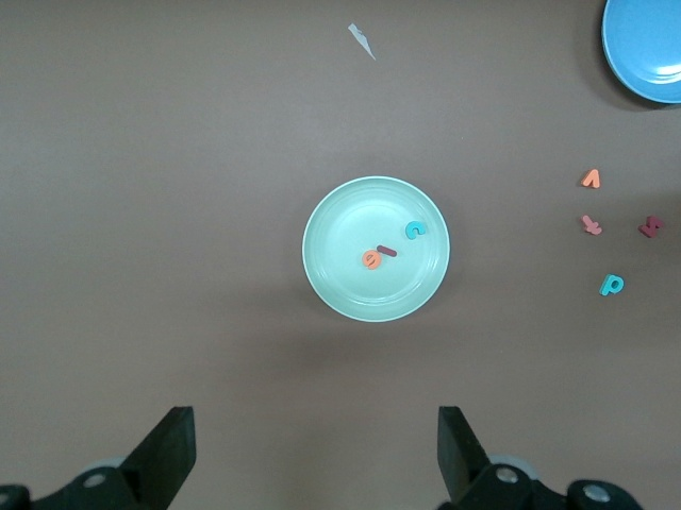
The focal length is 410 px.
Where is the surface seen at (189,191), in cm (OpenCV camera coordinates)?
(-21.2, -9.4, 56.6)

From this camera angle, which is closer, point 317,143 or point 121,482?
point 121,482

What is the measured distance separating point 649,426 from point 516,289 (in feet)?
0.992

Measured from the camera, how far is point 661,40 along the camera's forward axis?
53.7 cm

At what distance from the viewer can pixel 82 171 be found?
56.2 cm

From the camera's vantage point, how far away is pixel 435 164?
0.561 m

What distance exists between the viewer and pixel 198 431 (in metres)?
0.619

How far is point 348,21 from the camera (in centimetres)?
53.4

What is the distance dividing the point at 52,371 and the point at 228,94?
1.574 feet

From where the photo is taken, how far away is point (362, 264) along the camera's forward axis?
0.576 m

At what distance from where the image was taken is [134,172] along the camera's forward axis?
22.15 inches

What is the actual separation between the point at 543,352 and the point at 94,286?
2.155ft

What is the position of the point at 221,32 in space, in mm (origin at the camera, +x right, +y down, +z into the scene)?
(-160, -298, 535)

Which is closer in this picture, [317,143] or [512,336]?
[317,143]

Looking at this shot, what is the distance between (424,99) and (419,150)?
0.219 feet

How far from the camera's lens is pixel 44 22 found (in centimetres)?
53.4

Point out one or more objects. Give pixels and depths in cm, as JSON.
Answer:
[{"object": "green plate", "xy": [341, 211], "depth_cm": 56.5}]
